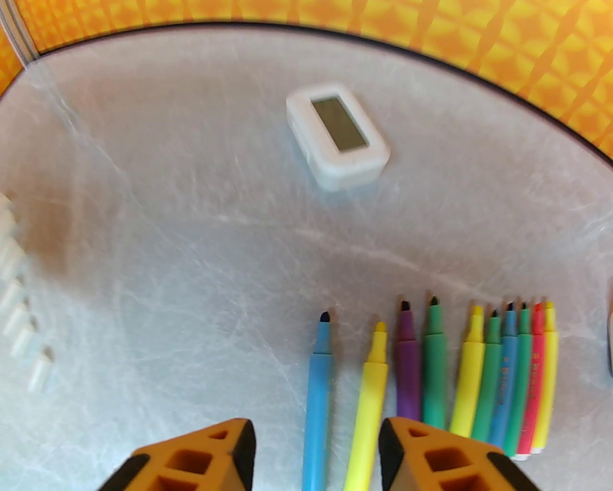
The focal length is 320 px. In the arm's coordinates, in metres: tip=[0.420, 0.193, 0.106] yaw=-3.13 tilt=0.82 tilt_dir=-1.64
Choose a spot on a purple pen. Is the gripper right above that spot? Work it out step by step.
Purple pen: at (407, 348)
Where the gripper would land: (301, 399)
Error right in the picture ≈ 0.064 m
Error up in the picture ≈ 0.029 m
Picture right, in the arm's axes = (cos(yaw), sin(yaw)) = (cos(-3.13), sin(-3.13)) = (-1.000, -0.012)
Picture up, in the arm's axes = (-sin(yaw), cos(yaw)) = (0.012, -1.000)
Move = error right × picture right + error up × picture up = 0.064 × (-1.000, -0.012) + 0.029 × (0.012, -1.000) = (-0.064, -0.030) m
Goal = tip + move = (0.420, 0.193) + (-0.064, -0.030) = (0.356, 0.163) m
Distance to move = √((-0.064)² + (-0.030)²) = 0.071 m
Lined up (within 0.02 m)? 0.071 ≥ 0.02, so no
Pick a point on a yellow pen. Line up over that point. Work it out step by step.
Yellow pen: at (375, 367)
Where the gripper would land: (301, 399)
Error right in the picture ≈ 0.044 m
Error up in the picture ≈ 0.018 m
Picture right, in the arm's axes = (cos(yaw), sin(yaw)) = (cos(-3.13), sin(-3.13)) = (-1.000, -0.012)
Picture up, in the arm's axes = (-sin(yaw), cos(yaw)) = (0.012, -1.000)
Move = error right × picture right + error up × picture up = 0.044 × (-1.000, -0.012) + 0.018 × (0.012, -1.000) = (-0.044, -0.019) m
Goal = tip + move = (0.420, 0.193) + (-0.044, -0.019) = (0.376, 0.174) m
Distance to move = √((-0.044)² + (-0.019)²) = 0.048 m
Lined up already (within 0.02 m)? 0.048 ≥ 0.02, so no
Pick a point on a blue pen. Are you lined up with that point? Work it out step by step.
Blue pen: at (322, 362)
Where the gripper would land: (301, 399)
Error right in the picture ≈ 0.012 m
Error up in the picture ≈ 0.023 m
Picture right, in the arm's axes = (cos(yaw), sin(yaw)) = (cos(-3.13), sin(-3.13)) = (-1.000, -0.012)
Picture up, in the arm's axes = (-sin(yaw), cos(yaw)) = (0.012, -1.000)
Move = error right × picture right + error up × picture up = 0.012 × (-1.000, -0.012) + 0.023 × (0.012, -1.000) = (-0.012, -0.023) m
Goal = tip + move = (0.420, 0.193) + (-0.012, -0.023) = (0.408, 0.170) m
Distance to move = √((-0.012)² + (-0.023)²) = 0.026 m
Lined up (within 0.02 m)? 0.026 ≥ 0.02, so no
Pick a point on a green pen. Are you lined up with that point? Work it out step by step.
Green pen: at (486, 401)
Where the gripper would land: (301, 399)
Error right in the picture ≈ 0.121 m
Error up in the picture ≈ -0.012 m
Picture right, in the arm's axes = (cos(yaw), sin(yaw)) = (cos(-3.13), sin(-3.13)) = (-1.000, -0.012)
Picture up, in the arm's axes = (-sin(yaw), cos(yaw)) = (0.012, -1.000)
Move = error right × picture right + error up × picture up = 0.121 × (-1.000, -0.012) + (-0.012) × (0.012, -1.000) = (-0.121, 0.011) m
Goal = tip + move = (0.420, 0.193) + (-0.121, 0.011) = (0.299, 0.204) m
Distance to move = √((-0.121)² + 0.011²) = 0.121 m
Lined up (within 0.02 m)? 0.121 ≥ 0.02, so no
